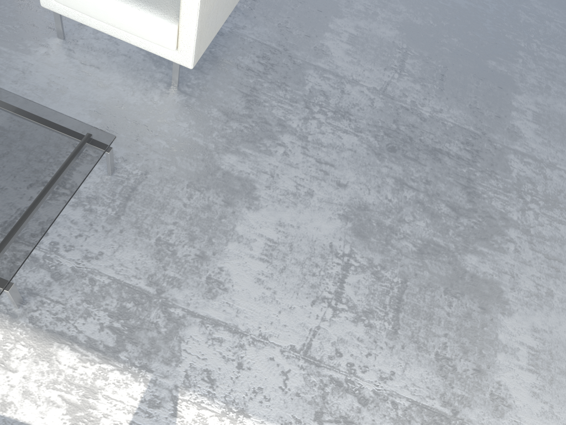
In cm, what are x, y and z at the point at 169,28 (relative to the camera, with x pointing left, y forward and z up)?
(48, 208, 78)

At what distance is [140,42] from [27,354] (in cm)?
138

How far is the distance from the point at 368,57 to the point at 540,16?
5.43 feet

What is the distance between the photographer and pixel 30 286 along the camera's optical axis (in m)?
1.73

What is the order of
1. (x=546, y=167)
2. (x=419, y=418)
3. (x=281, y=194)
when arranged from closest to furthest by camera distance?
1. (x=419, y=418)
2. (x=281, y=194)
3. (x=546, y=167)

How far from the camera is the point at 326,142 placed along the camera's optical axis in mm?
2425

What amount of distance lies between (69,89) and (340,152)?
50.8 inches

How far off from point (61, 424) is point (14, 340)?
1.06 feet

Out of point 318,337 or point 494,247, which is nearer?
point 318,337

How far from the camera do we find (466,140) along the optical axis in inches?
105

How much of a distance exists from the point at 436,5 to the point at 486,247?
6.15 feet

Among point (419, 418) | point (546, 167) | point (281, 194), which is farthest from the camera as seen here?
point (546, 167)

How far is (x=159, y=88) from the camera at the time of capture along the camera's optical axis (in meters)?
2.35

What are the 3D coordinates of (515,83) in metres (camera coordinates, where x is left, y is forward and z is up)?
(-1.45, 3.07, 0.80)

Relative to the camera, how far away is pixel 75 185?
1.76 metres

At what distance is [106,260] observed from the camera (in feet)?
6.04

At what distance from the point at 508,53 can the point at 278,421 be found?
279 centimetres

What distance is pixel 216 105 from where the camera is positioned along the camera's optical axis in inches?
93.6

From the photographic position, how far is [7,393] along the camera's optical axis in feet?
5.05

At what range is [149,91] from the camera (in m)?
2.33

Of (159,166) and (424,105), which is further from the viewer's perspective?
(424,105)

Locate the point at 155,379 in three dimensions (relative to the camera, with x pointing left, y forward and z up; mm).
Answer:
(434, 1664, -566)

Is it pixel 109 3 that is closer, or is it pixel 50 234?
pixel 50 234
